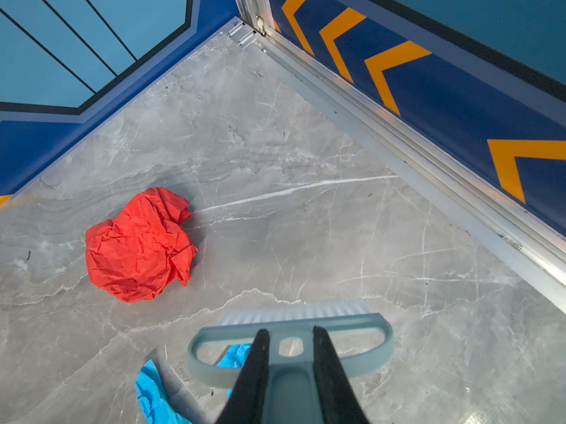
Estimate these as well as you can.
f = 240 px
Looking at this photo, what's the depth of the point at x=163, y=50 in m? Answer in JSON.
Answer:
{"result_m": 0.364}
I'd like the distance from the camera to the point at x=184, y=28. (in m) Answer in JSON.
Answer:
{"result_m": 0.364}
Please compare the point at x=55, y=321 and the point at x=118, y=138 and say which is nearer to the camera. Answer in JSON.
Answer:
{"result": "point at x=55, y=321"}
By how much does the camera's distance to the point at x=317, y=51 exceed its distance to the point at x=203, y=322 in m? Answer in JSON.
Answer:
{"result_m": 0.123}
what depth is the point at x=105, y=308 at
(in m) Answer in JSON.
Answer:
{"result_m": 0.260}
